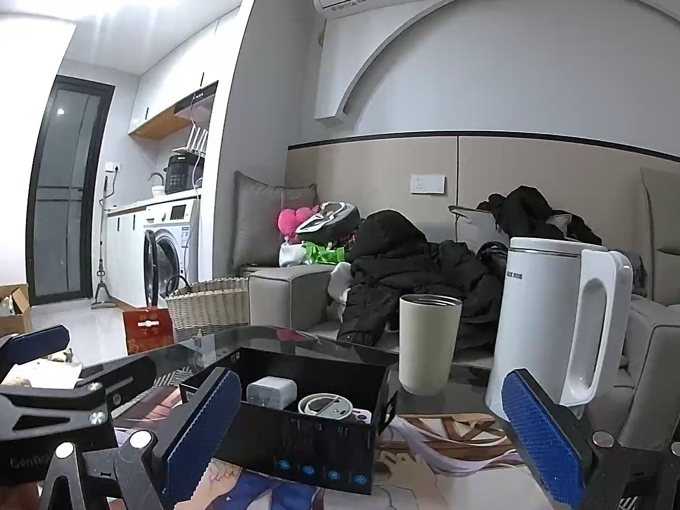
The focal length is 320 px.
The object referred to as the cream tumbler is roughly 14.3 cm long.
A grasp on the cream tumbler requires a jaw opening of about 7.3 cm.
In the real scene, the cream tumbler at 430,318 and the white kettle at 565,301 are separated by 16.5 cm, point to point.
